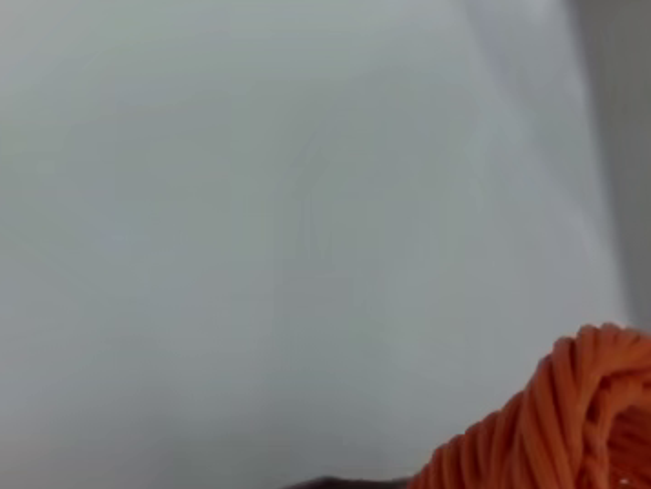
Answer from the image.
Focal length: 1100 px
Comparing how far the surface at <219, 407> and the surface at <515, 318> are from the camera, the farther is the surface at <515, 318>.
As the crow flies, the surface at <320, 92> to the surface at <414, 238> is nine centimetres.
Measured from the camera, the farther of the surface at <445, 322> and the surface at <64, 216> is the surface at <445, 322>.
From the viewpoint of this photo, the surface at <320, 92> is fifty centimetres away.
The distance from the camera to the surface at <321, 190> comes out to fifty centimetres.
